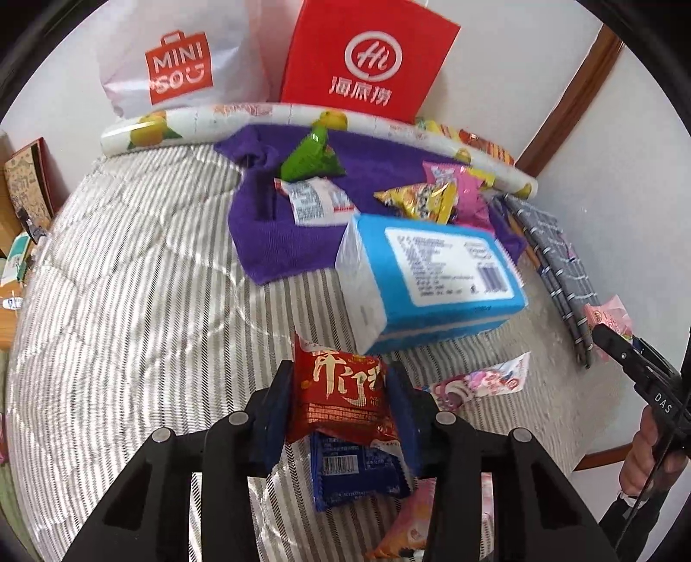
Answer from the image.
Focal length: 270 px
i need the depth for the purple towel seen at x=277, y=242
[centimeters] about 18.5 cm
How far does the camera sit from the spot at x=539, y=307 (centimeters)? about 30.0 cm
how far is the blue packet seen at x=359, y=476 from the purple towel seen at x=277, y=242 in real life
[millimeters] about 164 mm
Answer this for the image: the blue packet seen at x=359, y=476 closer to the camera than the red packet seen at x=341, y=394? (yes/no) no
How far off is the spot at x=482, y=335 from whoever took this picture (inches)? about 9.3 in
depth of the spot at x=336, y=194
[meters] about 0.240 m
